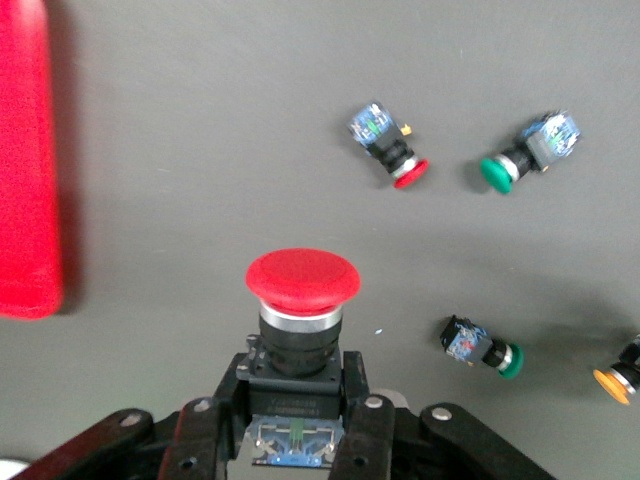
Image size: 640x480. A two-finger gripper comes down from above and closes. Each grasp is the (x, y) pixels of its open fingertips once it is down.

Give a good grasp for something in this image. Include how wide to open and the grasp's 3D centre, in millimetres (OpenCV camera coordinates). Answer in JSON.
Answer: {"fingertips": [[448, 361], [491, 313]], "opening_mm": 72, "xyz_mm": [159, 102, 420]}

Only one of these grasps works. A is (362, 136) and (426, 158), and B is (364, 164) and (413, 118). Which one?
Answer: B

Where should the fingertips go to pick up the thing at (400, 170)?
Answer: [[362, 164], [415, 118]]

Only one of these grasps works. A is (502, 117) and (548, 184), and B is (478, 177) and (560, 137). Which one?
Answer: A

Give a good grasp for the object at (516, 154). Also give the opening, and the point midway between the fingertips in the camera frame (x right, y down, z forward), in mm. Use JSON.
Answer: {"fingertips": [[508, 126], [538, 179]], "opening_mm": 59, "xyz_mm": [186, -84, 357]}

